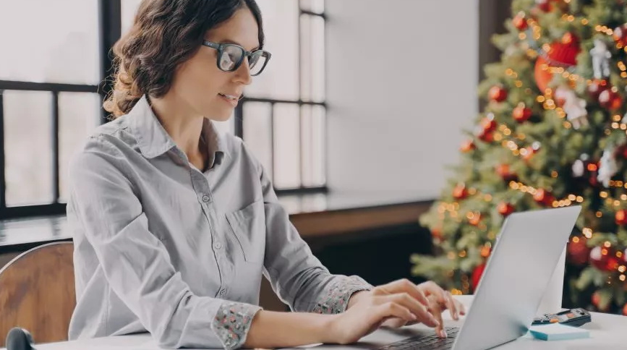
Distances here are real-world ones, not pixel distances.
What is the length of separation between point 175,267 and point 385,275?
2.64 m

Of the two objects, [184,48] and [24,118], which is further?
[24,118]

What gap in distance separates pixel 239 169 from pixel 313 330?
52cm

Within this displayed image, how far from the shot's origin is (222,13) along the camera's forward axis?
1388 mm

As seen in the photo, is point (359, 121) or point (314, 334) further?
point (359, 121)

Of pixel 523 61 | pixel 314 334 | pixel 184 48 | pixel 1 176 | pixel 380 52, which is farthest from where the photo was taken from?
pixel 380 52

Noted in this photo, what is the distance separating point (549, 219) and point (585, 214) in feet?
6.45

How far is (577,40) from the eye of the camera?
3.01 metres

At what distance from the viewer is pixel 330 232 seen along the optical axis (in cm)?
329

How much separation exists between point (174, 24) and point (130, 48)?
0.47 ft

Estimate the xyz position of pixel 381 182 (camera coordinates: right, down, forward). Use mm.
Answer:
(370, 41, 4214)

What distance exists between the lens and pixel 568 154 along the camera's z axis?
295 cm

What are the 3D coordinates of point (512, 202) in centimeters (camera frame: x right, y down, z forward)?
(77, 11, 302)

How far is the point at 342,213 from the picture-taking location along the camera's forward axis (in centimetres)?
336

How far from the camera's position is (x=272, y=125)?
3.96 m

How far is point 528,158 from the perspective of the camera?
2.99 meters

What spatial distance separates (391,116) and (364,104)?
0.58ft

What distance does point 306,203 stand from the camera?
3572 millimetres

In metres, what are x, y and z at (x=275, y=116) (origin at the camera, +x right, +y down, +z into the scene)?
(-0.20, -0.30, 4.00)

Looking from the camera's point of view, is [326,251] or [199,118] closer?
[199,118]

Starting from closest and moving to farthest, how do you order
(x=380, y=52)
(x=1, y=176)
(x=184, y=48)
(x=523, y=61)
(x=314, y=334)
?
1. (x=314, y=334)
2. (x=184, y=48)
3. (x=1, y=176)
4. (x=523, y=61)
5. (x=380, y=52)

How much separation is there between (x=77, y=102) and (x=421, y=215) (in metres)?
1.76

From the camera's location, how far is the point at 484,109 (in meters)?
3.73
